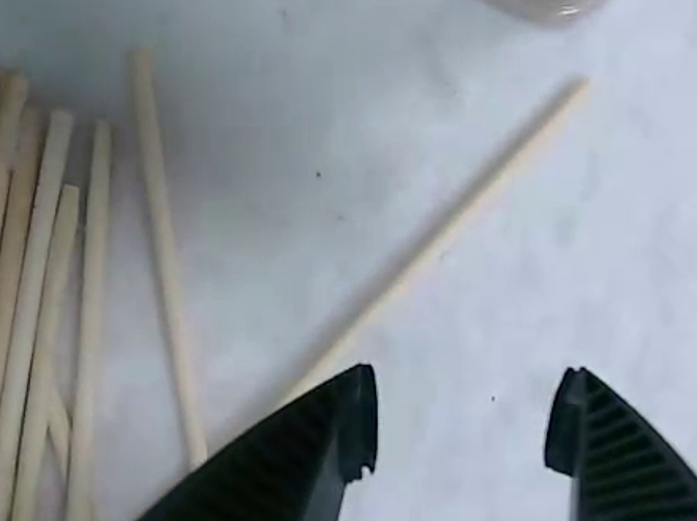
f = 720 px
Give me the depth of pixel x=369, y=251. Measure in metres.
roughly 0.198 m

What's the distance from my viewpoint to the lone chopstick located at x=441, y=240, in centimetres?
roughly 19.6 cm

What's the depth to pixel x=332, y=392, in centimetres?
roughly 12.4 cm

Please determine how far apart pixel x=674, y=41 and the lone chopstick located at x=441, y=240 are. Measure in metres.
roughly 0.082 m

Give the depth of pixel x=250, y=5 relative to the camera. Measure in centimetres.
roughly 19.9 cm

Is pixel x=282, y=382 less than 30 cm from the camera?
yep

